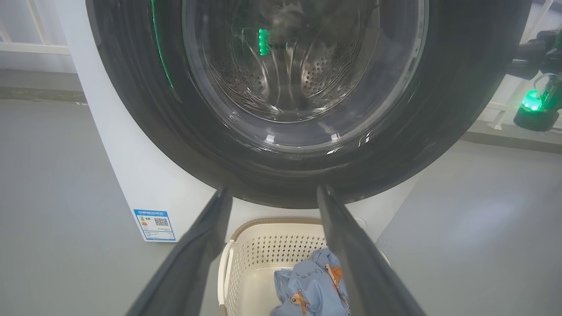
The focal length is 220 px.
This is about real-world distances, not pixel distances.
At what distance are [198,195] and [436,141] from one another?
40.7cm

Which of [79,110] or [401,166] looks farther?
[79,110]

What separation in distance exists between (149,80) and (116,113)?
3.54 inches

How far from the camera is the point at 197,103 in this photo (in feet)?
1.00

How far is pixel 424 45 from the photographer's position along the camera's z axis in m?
0.26

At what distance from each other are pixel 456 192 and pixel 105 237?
1149 millimetres

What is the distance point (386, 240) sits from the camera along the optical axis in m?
0.60

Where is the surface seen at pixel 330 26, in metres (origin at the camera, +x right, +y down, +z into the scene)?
(0.072, -0.182, 0.307)

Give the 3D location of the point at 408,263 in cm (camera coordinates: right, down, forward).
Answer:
(32.9, 28.3, 54.6)

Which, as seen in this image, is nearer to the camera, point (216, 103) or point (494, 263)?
point (216, 103)

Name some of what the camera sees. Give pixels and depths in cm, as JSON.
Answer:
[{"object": "washing machine door", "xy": [461, 88], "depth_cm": 27.3}, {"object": "blue label sticker", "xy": [154, 224], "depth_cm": 44.8}]

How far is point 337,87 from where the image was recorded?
35.4cm

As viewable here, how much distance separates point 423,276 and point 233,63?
25.23 inches

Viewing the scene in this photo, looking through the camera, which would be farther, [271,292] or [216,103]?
[271,292]

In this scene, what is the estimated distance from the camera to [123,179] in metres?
0.37

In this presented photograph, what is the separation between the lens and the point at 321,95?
36.4cm

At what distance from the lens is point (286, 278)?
1.405ft

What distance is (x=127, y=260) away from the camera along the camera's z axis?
46.1cm
